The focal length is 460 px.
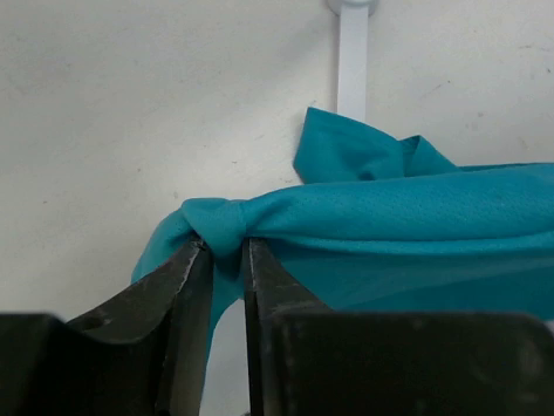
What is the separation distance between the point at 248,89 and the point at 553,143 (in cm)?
32.7

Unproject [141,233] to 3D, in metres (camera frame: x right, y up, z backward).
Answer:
(-0.130, -0.025, -0.435)

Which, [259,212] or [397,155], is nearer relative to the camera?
[259,212]

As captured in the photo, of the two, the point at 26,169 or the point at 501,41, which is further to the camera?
the point at 501,41

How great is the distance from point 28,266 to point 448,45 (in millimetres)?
492

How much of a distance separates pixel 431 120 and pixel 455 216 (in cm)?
34.8

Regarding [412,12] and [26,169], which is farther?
[412,12]

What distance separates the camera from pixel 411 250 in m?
0.171

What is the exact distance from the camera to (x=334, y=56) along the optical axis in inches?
19.47

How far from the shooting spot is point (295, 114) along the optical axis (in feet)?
1.563

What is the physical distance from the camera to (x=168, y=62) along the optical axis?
0.473 meters

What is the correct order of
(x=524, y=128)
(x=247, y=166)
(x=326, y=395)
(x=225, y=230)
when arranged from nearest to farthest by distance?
(x=326, y=395) → (x=225, y=230) → (x=247, y=166) → (x=524, y=128)

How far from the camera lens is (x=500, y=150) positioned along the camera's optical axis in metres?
0.493

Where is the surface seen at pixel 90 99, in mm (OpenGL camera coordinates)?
(-191, 112, -455)

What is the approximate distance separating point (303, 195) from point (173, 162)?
314 mm

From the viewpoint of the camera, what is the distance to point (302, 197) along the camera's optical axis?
16.0cm

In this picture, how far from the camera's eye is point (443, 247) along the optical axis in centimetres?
17.4

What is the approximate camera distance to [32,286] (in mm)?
414

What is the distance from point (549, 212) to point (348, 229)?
0.079m

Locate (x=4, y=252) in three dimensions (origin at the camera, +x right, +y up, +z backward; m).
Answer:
(-0.257, -0.042, -0.417)

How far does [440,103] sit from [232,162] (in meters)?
0.232

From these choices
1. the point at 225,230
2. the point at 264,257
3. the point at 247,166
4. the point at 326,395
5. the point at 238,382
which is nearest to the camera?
the point at 326,395

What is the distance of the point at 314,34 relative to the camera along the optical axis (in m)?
0.498
